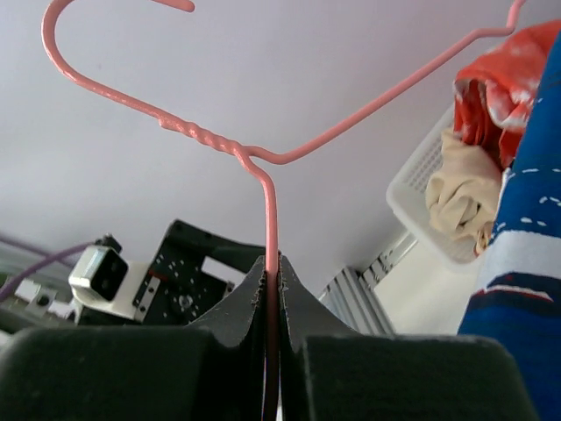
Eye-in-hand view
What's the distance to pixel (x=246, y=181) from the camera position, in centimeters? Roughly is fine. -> Somewhere near 67 cm.
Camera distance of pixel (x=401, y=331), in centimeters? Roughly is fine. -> Depth: 65 cm.
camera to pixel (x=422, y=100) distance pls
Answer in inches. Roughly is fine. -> Looks like 25 in.
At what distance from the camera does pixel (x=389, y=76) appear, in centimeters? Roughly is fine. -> Estimated at 61 cm.
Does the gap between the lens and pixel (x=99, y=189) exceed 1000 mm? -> nope
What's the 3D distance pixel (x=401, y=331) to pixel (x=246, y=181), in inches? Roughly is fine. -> About 16 in, straight-line.
